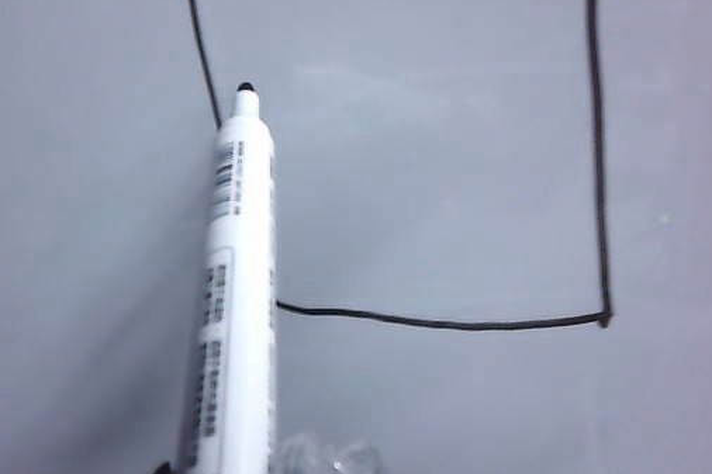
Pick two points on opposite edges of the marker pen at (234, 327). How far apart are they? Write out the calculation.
True size ≈ 1.3 cm
Edge pixels: (198, 324), (274, 332)
Size in the image = sqrt((274 - 198)^2 + (332 - 324)^2) = 76 px
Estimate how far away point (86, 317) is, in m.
0.22
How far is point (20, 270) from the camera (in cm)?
21.7
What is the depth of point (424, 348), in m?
0.19
